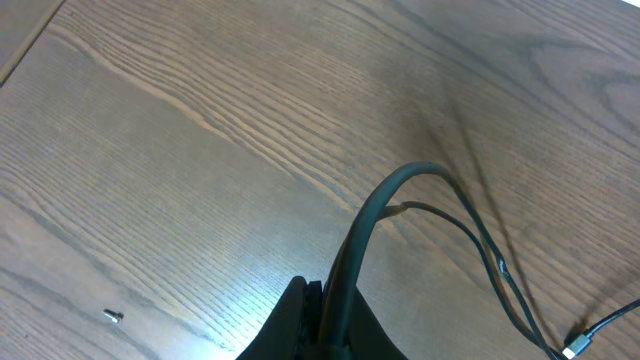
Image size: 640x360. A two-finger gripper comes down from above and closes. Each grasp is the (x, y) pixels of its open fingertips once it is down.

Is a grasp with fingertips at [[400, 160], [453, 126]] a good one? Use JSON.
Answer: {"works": false, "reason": "misses"}

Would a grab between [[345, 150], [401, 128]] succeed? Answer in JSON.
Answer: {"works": false, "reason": "misses"}

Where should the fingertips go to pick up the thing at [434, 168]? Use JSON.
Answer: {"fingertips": [[384, 189], [440, 162]]}

